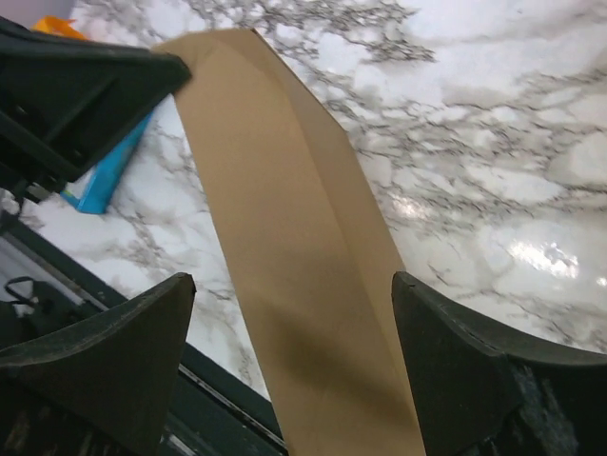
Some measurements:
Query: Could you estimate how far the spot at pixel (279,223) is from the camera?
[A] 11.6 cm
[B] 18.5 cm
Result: [B]
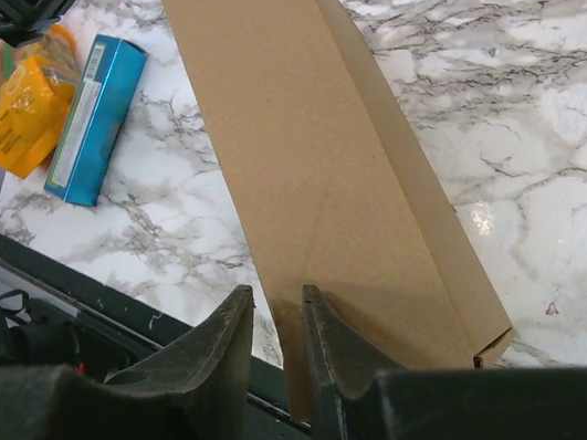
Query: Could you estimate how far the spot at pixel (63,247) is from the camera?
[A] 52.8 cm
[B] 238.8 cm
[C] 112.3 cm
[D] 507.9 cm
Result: [A]
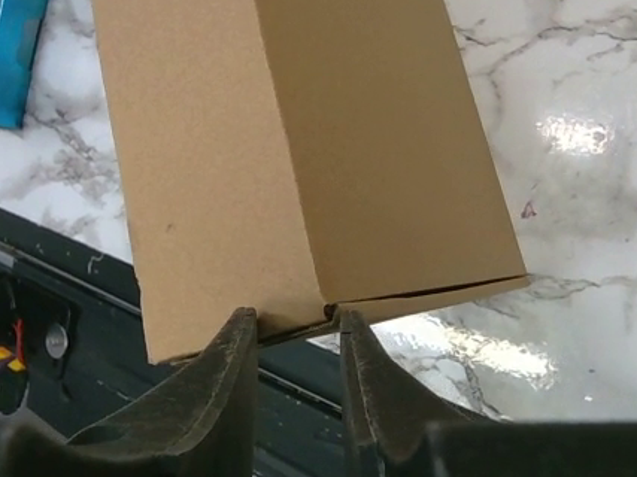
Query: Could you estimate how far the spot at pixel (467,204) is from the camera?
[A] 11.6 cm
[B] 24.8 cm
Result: [B]
